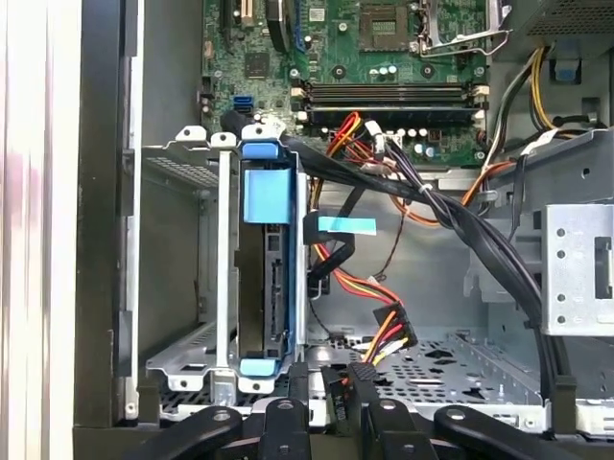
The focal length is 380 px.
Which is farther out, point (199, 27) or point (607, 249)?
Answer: My answer is point (199, 27).
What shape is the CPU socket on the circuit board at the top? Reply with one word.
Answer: Square
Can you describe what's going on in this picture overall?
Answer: The view looks down into an open computer case with a green circuit board at the top and bundles of black and multicoloured cables running through the middle. A drive in a blue holder sits in a metal bay left of centre. Black gripper parts reach in from the bottom edge.
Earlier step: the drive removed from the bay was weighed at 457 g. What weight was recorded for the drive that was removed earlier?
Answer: 457 g
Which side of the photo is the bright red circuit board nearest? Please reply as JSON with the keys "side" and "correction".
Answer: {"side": "top", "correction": "The circuit board is green, not bright red."}
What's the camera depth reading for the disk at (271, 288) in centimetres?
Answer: 19.0 centimetres, roughly.
